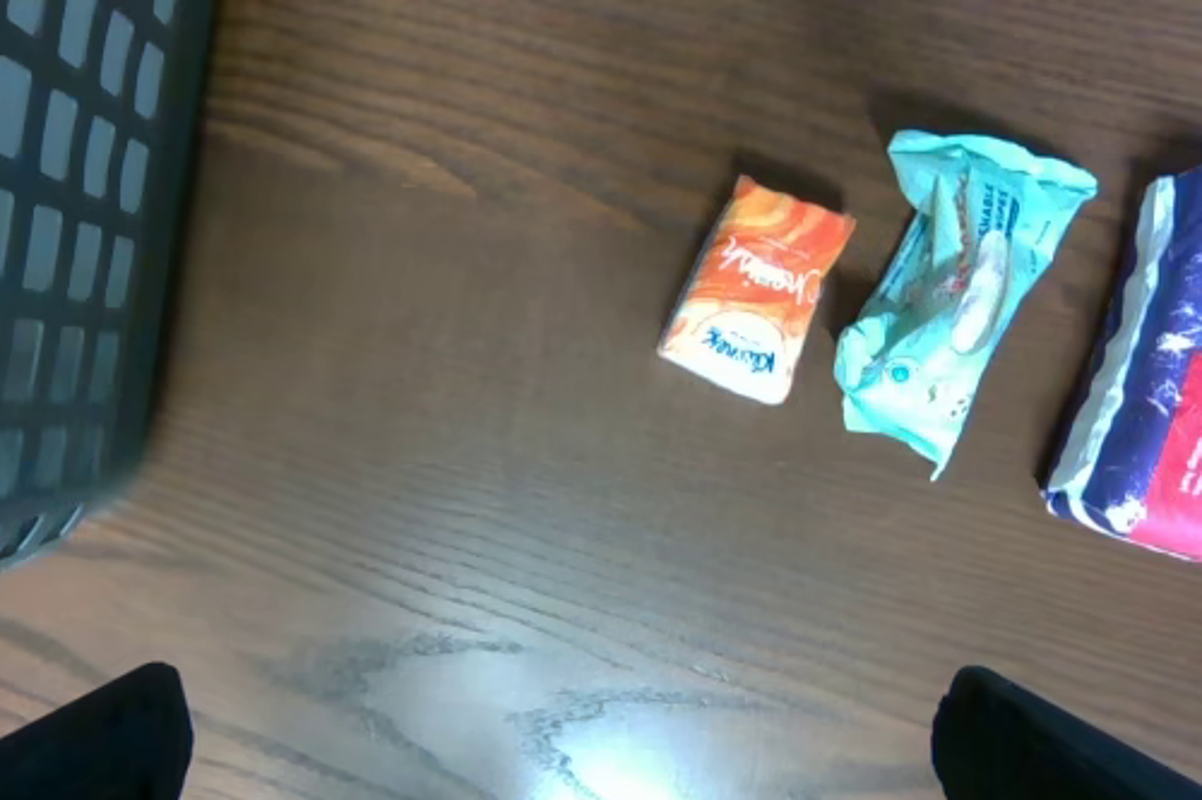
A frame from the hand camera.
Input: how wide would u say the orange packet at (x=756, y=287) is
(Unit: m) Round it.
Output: roughly 0.05 meters
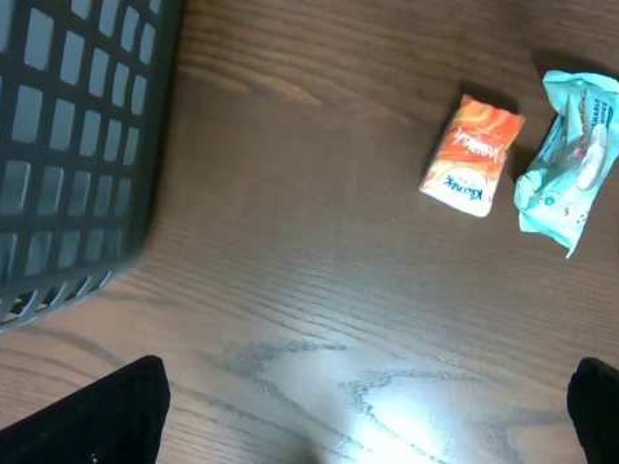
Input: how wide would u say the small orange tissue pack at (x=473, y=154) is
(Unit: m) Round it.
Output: roughly 0.05 meters
